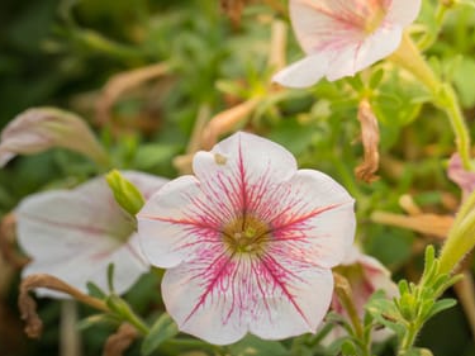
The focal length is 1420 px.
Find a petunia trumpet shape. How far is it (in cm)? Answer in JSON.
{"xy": [248, 242], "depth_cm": 42.7}
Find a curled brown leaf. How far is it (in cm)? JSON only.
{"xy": [369, 143], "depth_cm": 43.2}
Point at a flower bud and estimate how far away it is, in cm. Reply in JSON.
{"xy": [46, 136], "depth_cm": 49.7}
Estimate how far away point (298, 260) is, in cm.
41.4
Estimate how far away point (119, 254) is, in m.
0.481
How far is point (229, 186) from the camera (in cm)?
41.9
